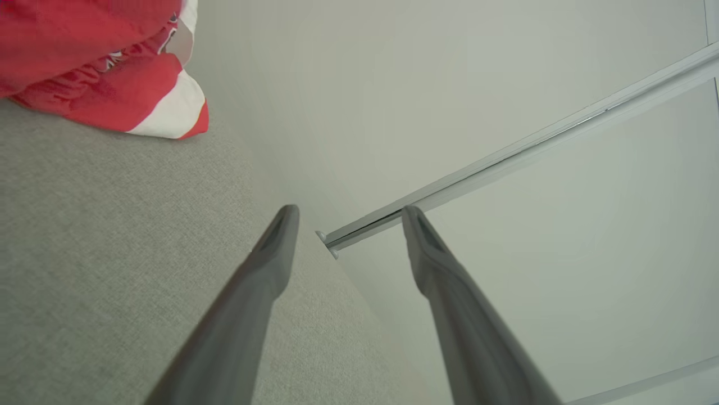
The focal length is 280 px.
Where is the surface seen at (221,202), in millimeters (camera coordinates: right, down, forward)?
(-142, 8, 282)

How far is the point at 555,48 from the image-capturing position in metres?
0.584

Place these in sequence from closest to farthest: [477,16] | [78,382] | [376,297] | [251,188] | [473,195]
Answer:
[78,382] → [251,188] → [477,16] → [473,195] → [376,297]

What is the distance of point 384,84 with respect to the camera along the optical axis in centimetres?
62.2

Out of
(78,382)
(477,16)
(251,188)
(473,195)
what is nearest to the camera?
(78,382)

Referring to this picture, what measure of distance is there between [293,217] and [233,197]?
236 millimetres

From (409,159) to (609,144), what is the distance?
1.605ft

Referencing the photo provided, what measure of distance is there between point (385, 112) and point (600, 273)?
80.4cm

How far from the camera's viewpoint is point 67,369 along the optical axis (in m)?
0.128

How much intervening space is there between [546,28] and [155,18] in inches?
27.86

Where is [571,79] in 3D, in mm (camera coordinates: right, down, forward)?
(483, -263, 609)

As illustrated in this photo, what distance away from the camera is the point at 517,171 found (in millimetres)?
695

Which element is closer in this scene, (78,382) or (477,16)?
(78,382)

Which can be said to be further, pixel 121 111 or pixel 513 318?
pixel 513 318

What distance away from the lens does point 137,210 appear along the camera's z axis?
7.79 inches

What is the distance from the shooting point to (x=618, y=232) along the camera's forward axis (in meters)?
0.739

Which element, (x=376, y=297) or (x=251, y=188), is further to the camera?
(x=376, y=297)

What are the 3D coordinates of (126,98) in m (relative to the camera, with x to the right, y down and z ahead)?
(-0.184, -0.076, 0.211)

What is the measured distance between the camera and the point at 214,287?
0.741 feet

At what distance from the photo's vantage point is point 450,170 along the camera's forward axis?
2.298 feet

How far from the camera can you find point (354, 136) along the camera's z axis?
0.672m

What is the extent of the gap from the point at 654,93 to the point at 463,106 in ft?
1.431

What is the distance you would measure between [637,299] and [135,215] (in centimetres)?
128.3
